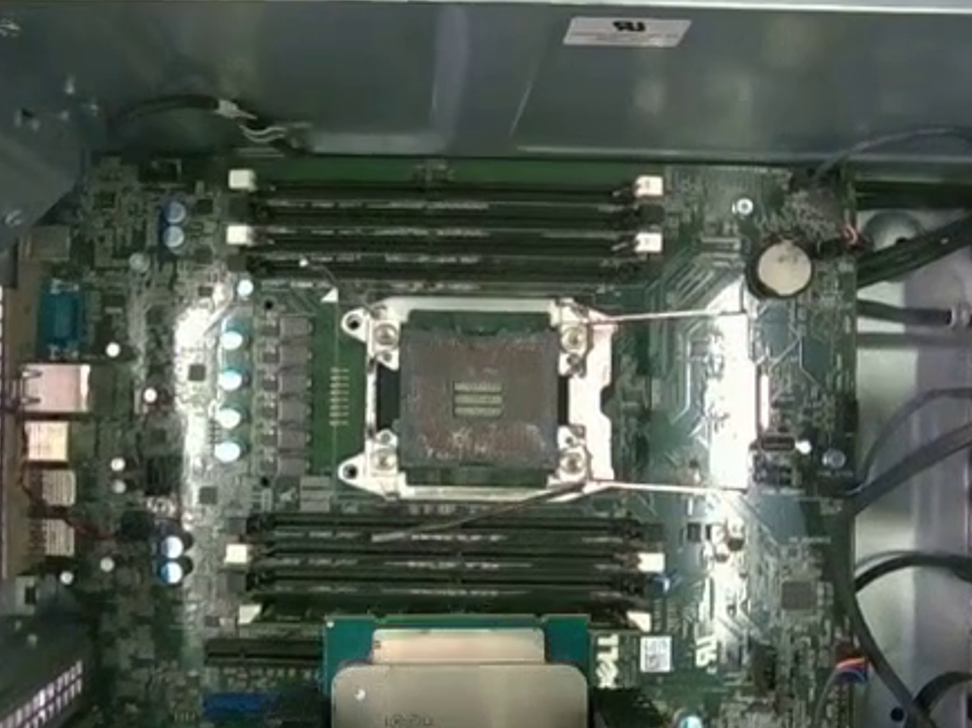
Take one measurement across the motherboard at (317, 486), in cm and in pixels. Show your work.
Physical span: about 30.3 cm
Edge pixels: (23, 486), (845, 486)
Span in the image = 845 - 23 = 822 px
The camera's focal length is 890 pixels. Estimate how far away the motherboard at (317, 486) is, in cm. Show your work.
Distance = focal length * physical span / span in the image = 890 * 30.3 / 822 = 32.8 cm
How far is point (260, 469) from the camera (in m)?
0.33
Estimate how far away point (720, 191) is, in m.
0.34
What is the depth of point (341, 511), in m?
0.33
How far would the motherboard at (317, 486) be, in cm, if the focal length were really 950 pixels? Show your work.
Distance = focal length * physical span / span in the image = 950 * 30.3 / 822 = 35.0 cm
